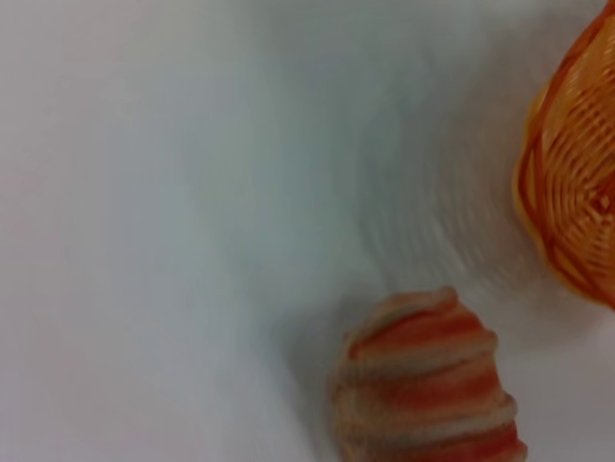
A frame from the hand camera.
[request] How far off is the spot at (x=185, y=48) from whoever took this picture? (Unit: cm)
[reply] Looks like 22.5 centimetres.
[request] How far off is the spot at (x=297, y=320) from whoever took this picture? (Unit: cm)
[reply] Looks like 21.6 centimetres.
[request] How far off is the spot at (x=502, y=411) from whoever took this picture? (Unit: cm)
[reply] Looks like 19.5 centimetres.
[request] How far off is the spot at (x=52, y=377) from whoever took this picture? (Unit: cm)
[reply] Looks like 18.9 centimetres.
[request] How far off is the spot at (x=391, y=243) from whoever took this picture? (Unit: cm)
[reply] Looks like 23.4 centimetres.
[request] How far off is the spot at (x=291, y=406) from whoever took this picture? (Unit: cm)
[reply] Looks like 20.9 centimetres.
